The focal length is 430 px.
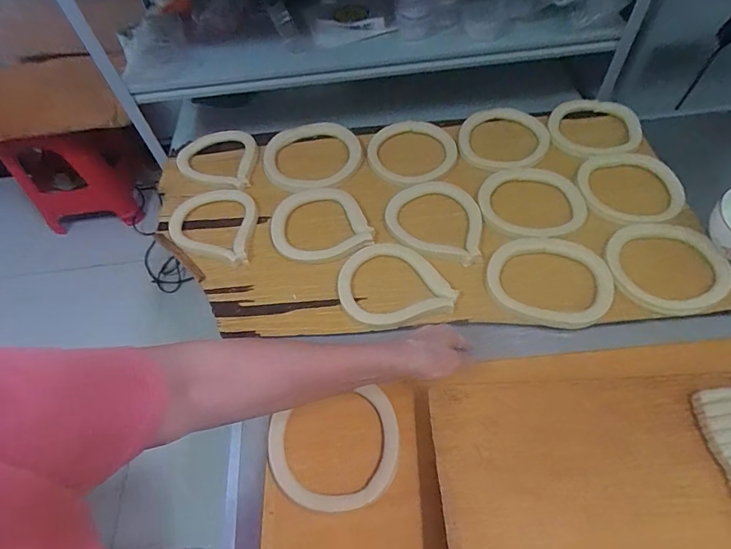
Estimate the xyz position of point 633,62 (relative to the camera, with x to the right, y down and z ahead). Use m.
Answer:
(0.947, -0.747, 1.503)

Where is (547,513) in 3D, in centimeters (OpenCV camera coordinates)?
(18.8, 24.7, 44.7)

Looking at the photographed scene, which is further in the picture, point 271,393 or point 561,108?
point 561,108

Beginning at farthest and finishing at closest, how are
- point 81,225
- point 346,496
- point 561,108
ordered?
point 81,225
point 561,108
point 346,496

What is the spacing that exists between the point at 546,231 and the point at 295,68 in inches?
40.14

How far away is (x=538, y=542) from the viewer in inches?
16.91

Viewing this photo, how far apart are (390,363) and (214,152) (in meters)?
0.635

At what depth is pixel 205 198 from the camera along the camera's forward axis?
2.642 ft

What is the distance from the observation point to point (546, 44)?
1.408 meters

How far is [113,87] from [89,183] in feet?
2.577

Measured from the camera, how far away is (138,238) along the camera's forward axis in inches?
80.80

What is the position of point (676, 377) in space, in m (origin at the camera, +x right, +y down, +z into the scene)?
(0.392, 0.130, 0.541)

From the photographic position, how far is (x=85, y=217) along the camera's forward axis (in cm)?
206.7

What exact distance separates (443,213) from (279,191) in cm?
30.7

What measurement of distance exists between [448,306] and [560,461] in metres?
0.232

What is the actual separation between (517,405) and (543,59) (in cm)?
134.6

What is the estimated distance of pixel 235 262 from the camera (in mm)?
706

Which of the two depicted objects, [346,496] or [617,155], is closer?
[346,496]

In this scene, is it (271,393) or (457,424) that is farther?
(457,424)

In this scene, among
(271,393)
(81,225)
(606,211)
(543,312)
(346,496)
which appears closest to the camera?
(271,393)

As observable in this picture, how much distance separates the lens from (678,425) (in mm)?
506

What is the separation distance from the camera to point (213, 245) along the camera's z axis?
2.380 ft

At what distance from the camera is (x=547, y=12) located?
139.4 centimetres
